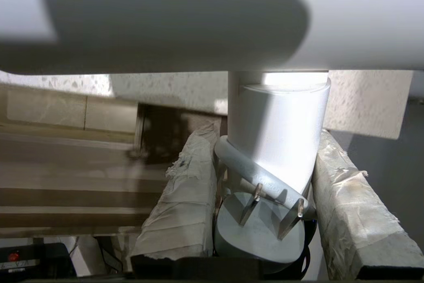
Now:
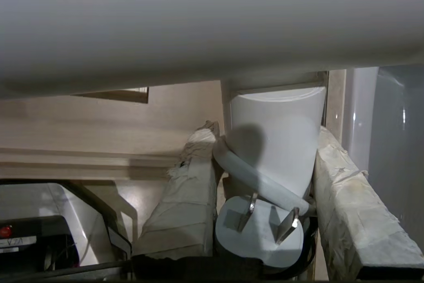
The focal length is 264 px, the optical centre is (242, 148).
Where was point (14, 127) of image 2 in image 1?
[24, 183]
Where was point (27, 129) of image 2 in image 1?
[35, 184]
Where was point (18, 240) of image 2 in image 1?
[25, 262]
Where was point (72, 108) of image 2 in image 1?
[74, 166]
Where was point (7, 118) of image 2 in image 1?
[18, 176]
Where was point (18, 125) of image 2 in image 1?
[28, 182]
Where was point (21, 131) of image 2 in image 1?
[30, 186]
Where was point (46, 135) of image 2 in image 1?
[52, 189]
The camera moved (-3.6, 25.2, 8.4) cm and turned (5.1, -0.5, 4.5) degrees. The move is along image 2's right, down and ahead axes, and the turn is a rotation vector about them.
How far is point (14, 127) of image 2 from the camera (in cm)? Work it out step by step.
Match in image 1: (24, 183)
Lens distortion: small
With the camera's turn undone = (24, 183) rotated by (-5.1, 0.5, -4.5) degrees = (28, 224)
Disparity in y = 224 − 127 = 97 px
Pixels from centre = 224 − 148 = 76 px
Depth = (focal length × move down − pixels from centre × move ahead) ÷ disparity = (264 × 25.2 − 76 × 8.4) ÷ 97 = (6652.8 − 638.4) ÷ 97 = 6014.4 ÷ 97 = 62.0 cm
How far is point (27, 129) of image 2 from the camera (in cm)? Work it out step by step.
Match in image 1: (35, 184)
Lens distortion: small
With the camera's turn undone = (35, 184) rotated by (-5.1, 0.5, -4.5) degrees = (39, 224)
Disparity in y = 224 − 129 = 95 px
Pixels from centre = 224 − 148 = 76 px
Depth = (focal length × move down − pixels from centre × move ahead) ÷ disparity = (264 × 25.2 − 76 × 8.4) ÷ 95 = (6652.8 − 638.4) ÷ 95 = 6014.4 ÷ 95 = 63.3 cm
